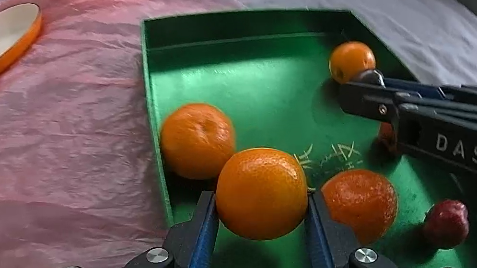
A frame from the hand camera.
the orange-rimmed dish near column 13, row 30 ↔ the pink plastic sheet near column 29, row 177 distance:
24 centimeters
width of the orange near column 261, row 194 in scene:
4 centimeters
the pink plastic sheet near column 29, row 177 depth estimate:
15 centimeters
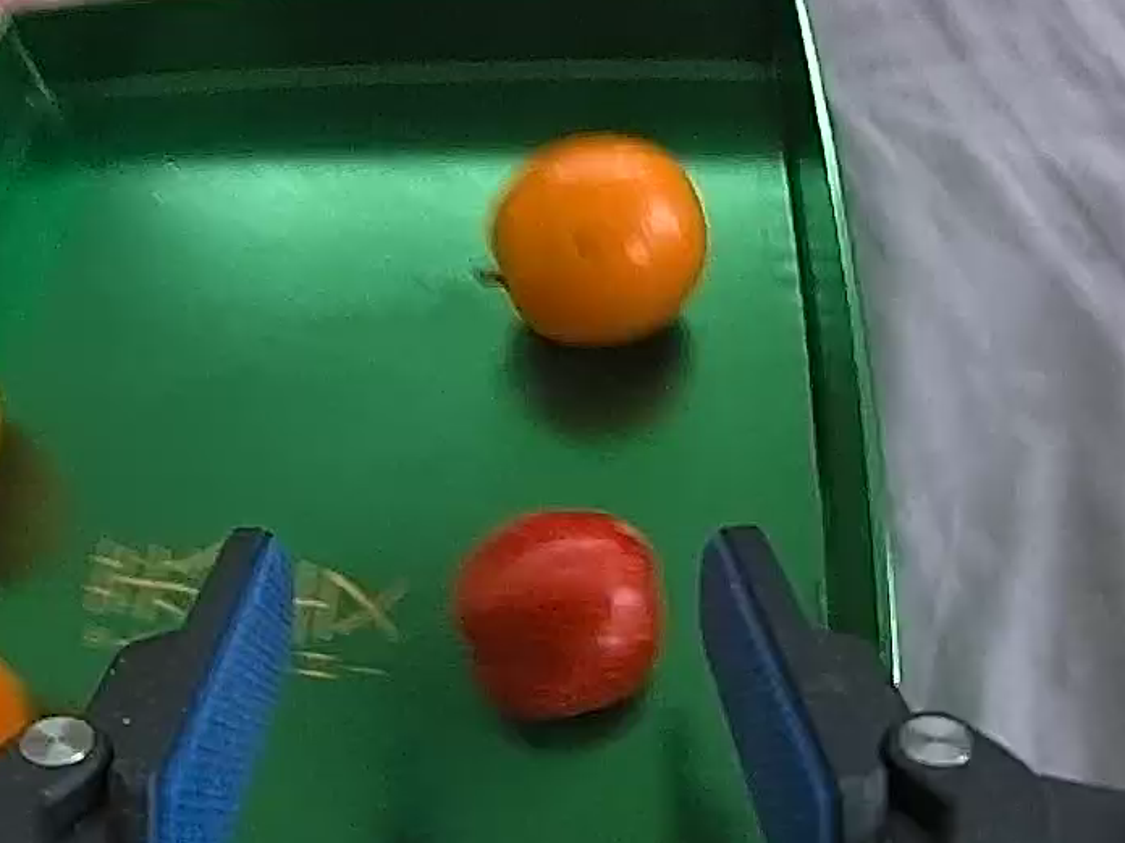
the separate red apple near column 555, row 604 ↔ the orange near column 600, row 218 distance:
7 centimeters
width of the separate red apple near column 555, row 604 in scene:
3 centimeters
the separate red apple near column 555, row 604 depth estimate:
14 centimeters
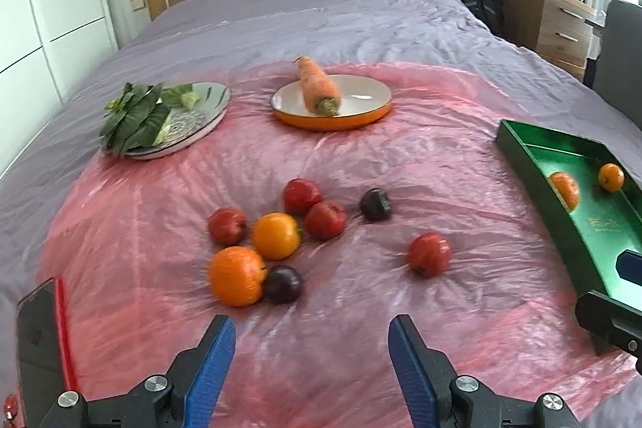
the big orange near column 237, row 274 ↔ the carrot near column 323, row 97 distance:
26 centimeters
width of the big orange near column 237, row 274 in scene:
4 centimeters
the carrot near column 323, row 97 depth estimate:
36 centimeters
